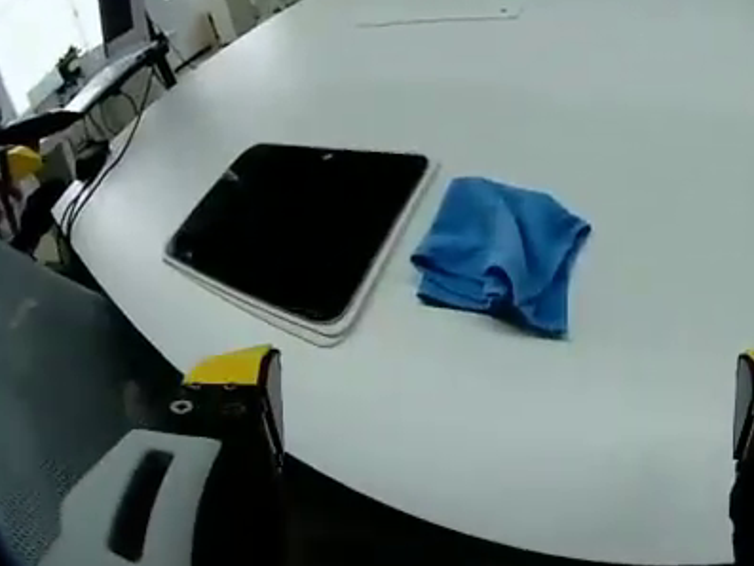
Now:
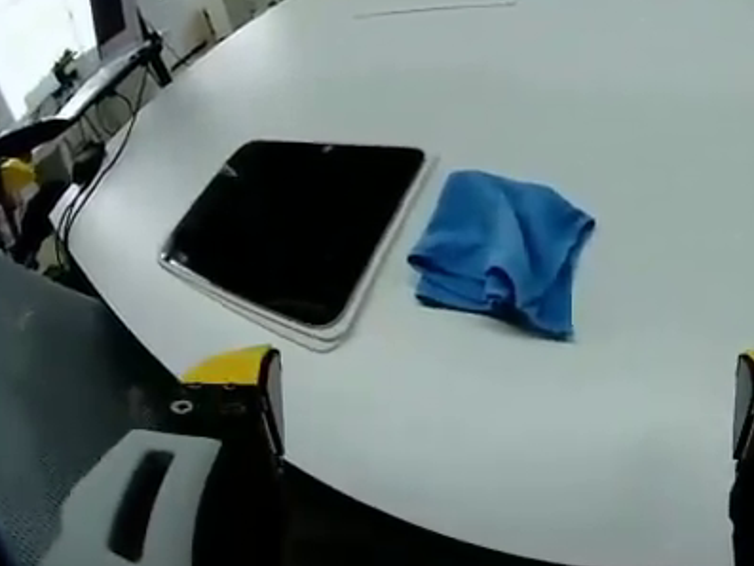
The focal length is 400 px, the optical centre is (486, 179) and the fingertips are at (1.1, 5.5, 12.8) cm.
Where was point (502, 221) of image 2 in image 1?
[501, 225]
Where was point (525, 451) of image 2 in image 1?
[521, 444]
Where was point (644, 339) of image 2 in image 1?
[638, 340]
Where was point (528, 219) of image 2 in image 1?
[527, 224]
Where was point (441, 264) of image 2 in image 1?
[442, 265]
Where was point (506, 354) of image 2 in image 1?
[503, 353]
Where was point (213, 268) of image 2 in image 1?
[217, 267]
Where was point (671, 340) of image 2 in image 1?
[664, 342]
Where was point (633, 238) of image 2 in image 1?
[629, 246]
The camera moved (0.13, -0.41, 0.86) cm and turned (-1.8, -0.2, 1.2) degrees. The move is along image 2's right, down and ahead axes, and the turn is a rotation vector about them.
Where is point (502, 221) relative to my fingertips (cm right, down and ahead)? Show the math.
Match in image 1: (501, 225)
Lens distortion: small
Corrected for the turn = (501, 225) rotated by (1.8, 0.2, -1.2) degrees = (503, 212)
Shift in y = 212 - 221 = -9 px, too small to triangulate
Depth by eye ≈ 21.4 cm
Right of the camera = (x - centre x) * depth / focal length = (502 - 486) * 21.4 / 400 = 0.9 cm
Down from the camera = (y - centre y) * depth / focal length = (221 - 179) * 21.4 / 400 = 2.2 cm
Offset = (right, down, depth) - fingertips = (0.9, 2.2, 21.4) - (1.1, 5.5, 12.8) = (-0.2, -3.3, 8.6) cm
Between the fingers? no
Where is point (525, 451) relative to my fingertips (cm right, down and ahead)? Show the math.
Match in image 1: (521, 444)
Lens distortion: too large to triangulate
Depth by eye ≈ 14.1 cm
Right of the camera ≈ 1.6 cm
Down from the camera ≈ 11.5 cm
Offset = (right, down, depth) - fingertips = (1.6, 11.5, 14.1) - (1.1, 5.5, 12.8) = (0.5, 6.0, 1.3) cm
Between the fingers? no
